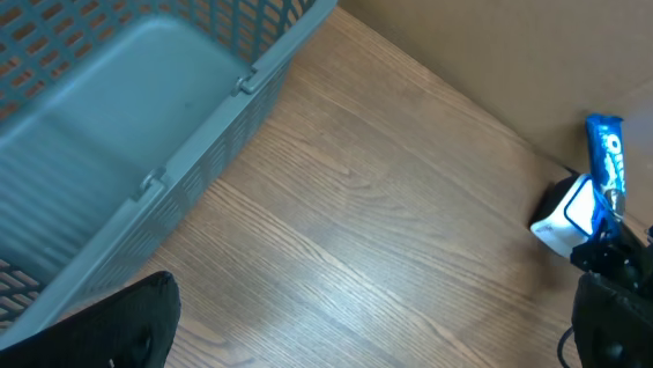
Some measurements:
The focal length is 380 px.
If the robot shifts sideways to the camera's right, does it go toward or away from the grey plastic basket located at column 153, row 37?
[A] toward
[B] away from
B
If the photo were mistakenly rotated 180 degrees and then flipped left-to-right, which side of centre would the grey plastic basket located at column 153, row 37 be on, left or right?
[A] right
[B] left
B
